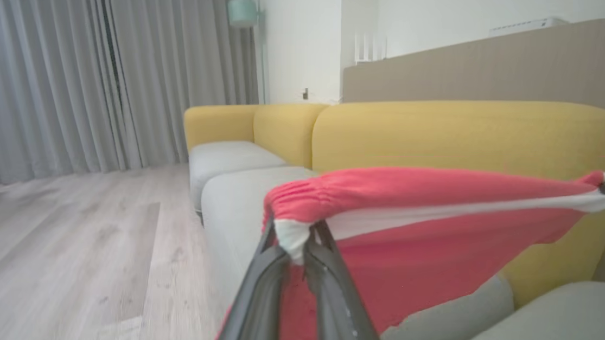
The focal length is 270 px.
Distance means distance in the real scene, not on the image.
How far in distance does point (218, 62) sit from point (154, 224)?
222.9 cm

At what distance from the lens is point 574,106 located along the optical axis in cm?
58.0

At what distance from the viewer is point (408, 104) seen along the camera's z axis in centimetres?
96.2

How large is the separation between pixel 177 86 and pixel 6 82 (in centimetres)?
152.0

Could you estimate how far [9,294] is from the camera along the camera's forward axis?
90.6 cm

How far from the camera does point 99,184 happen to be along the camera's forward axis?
2.31 metres

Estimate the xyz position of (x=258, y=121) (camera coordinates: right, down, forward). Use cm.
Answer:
(-38.5, -42.4, 236.0)

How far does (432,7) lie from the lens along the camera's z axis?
1.38m

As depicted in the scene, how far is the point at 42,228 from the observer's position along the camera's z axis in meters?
1.46

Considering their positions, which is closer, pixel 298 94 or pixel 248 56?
pixel 298 94

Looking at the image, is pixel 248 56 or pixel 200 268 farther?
pixel 248 56

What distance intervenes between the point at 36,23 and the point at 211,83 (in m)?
1.62

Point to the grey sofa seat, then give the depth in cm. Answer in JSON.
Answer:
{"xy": [241, 200], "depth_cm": 91.5}

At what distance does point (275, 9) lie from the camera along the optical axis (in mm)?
2550

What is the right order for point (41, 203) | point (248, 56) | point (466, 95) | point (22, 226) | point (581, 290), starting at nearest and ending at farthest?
point (581, 290)
point (466, 95)
point (22, 226)
point (41, 203)
point (248, 56)

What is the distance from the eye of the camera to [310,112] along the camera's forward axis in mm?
1550

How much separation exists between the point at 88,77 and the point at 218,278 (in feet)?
9.66

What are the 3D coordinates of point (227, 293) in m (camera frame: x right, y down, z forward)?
(-0.177, 0.290, 0.598)

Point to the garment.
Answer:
(436,239)
